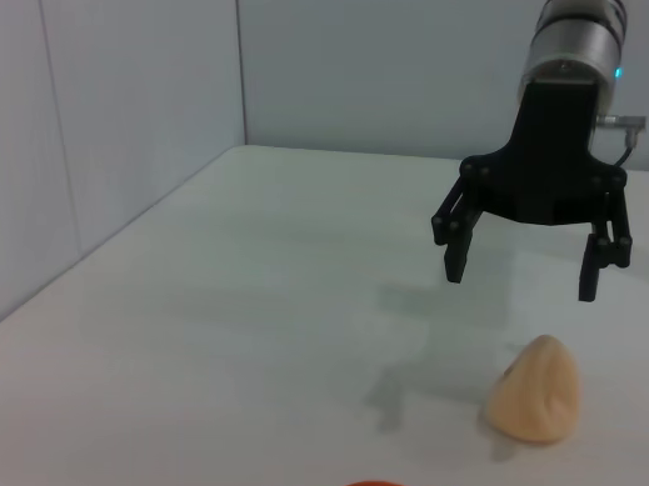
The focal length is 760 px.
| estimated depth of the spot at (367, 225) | 27.4 inches |
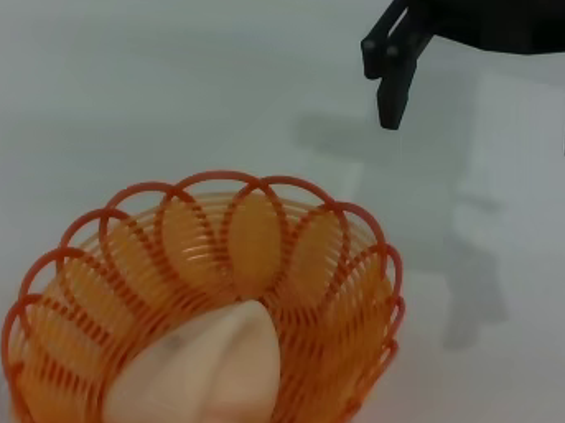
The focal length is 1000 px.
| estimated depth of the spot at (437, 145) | 21.1 inches |
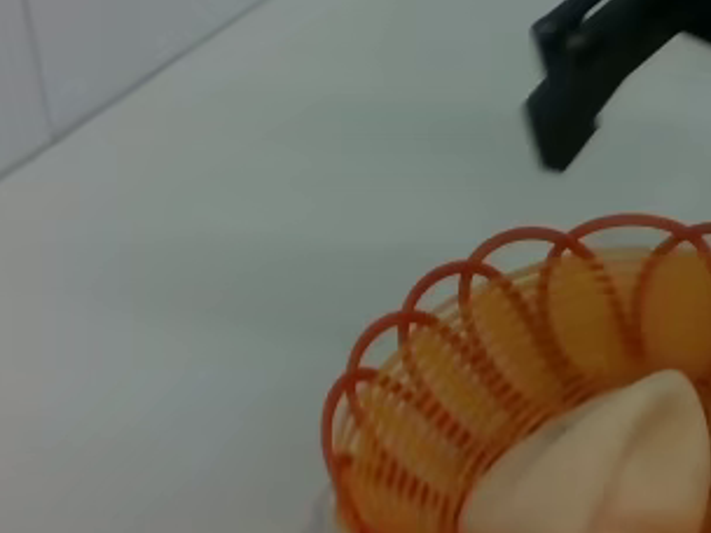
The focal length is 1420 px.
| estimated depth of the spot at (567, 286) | 15.5 inches |
